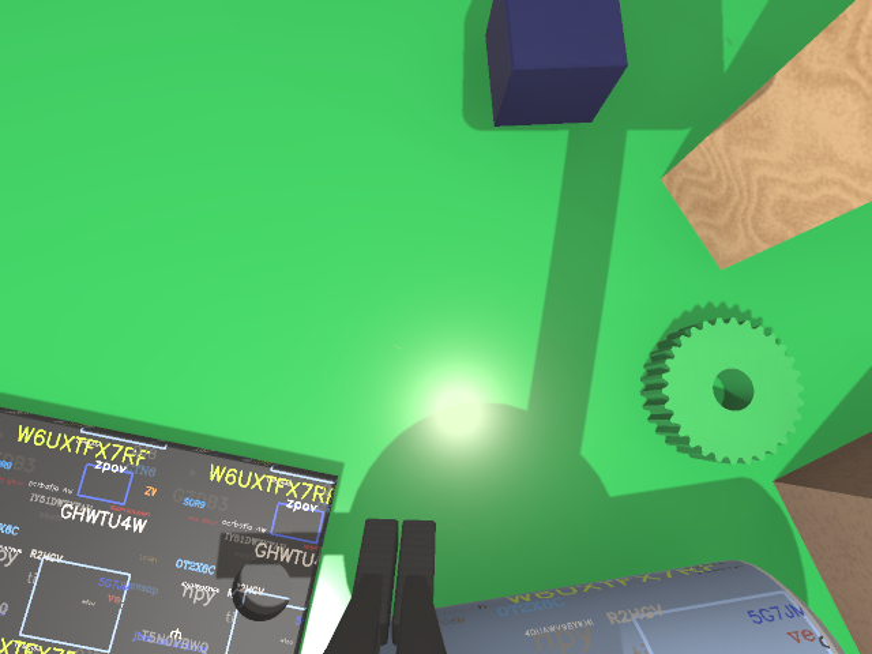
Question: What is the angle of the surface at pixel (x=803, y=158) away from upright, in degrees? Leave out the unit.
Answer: 0

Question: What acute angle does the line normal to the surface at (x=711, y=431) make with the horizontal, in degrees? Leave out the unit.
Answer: 90

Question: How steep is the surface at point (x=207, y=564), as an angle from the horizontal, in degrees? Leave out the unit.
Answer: 0

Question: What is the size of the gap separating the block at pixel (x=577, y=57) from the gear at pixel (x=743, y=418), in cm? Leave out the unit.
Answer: 8

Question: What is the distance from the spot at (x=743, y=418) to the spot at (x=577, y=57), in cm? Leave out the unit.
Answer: 12

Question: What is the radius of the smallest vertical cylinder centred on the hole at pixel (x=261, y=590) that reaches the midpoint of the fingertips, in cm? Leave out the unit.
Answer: 5

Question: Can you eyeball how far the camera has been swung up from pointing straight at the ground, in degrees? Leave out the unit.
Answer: 9

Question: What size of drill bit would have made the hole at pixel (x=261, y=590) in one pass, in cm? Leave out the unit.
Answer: 2

